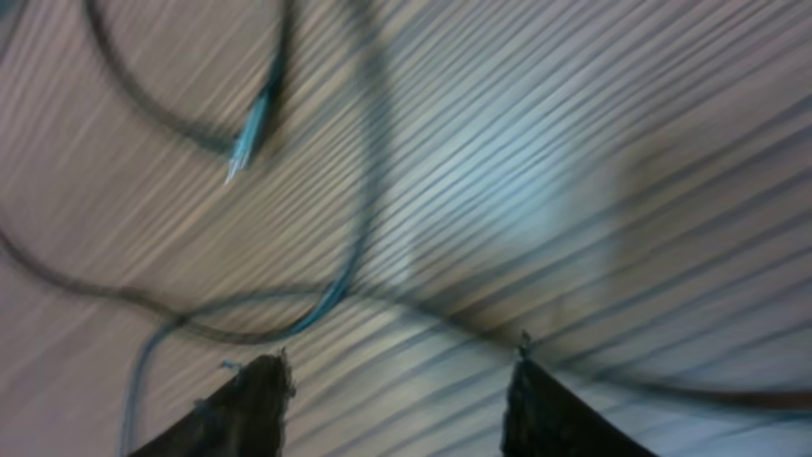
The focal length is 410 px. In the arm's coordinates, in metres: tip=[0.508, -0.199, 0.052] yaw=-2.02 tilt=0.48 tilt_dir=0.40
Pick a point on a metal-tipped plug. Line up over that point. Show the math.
Metal-tipped plug: pixel (248, 133)
Spot straight below the gripper: (460, 306)
Error right in the picture ~ -0.094 m
Error up in the picture ~ 0.064 m
Picture right, in the arm's axes = (cos(yaw), sin(yaw)) = (cos(-2.02), sin(-2.02)) = (-0.434, -0.901)
Picture up, in the arm's axes = (-sin(yaw), cos(yaw)) = (0.901, -0.434)
Move = error right * picture right + error up * picture up = -0.094 * (-0.434, -0.901) + 0.064 * (0.901, -0.434) = (0.098, 0.057) m
New position = tip + move = (0.508, -0.199) + (0.098, 0.057) = (0.606, -0.142) m
Length of the move = sqrt(0.098**2 + 0.057**2) = 0.113 m
Lined up before the move (within 0.02 m)? 0.113 >= 0.02, so no
